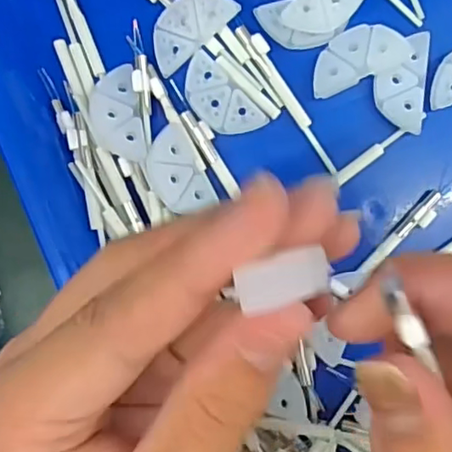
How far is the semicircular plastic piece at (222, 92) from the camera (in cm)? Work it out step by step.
Edge pixels: (192, 57), (260, 128)
Physical size ≈ 3.9 cm
Size in pixels = √((260 − 192)² + (128 − 57)²) = 98 px
Focal length ≈ 600 px
Depth = focal length × physical size / size in pixels = 600 × 3.9 / 98 = 23.9 cm
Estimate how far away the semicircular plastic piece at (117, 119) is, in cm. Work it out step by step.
Edge pixels: (120, 65), (137, 163)
Physical size ≈ 3.9 cm
Size in pixels = √((137 − 120)² + (163 − 65)²) = 99 px
Depth = focal length × physical size / size in pixels = 600 × 3.9 / 99 = 23.6 cm
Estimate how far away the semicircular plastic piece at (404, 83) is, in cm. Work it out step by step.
Edge pixels: (419, 32), (414, 134)
Physical size ≈ 4.0 cm
Size in pixels = √((419 − 414)² + (134 − 32)²) = 102 px
Depth = focal length × physical size / size in pixels = 600 × 4.0 / 102 = 23.5 cm
